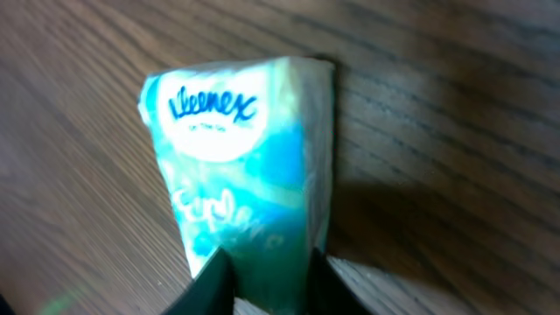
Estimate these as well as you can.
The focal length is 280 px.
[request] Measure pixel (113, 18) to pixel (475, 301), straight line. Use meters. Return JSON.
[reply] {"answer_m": 0.172}
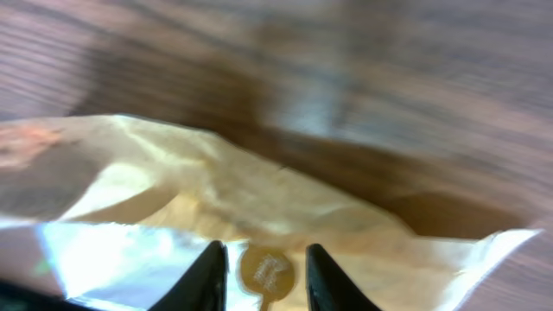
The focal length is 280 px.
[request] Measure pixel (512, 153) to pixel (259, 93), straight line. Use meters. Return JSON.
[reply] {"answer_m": 0.092}
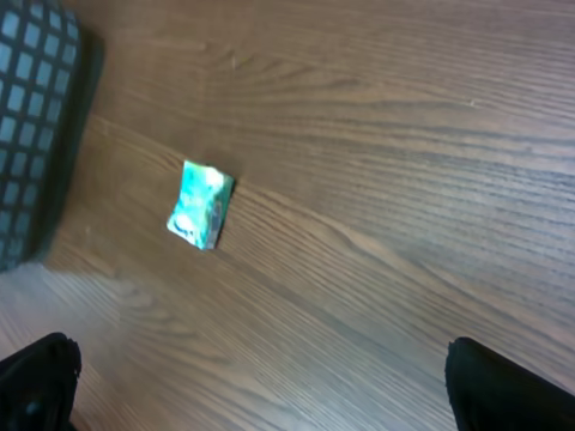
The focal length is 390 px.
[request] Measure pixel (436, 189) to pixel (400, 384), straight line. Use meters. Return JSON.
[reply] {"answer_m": 0.150}
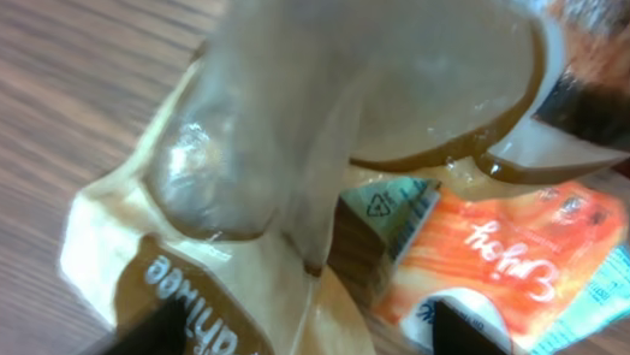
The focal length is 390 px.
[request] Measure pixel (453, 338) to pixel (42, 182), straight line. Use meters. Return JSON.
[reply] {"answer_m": 0.177}
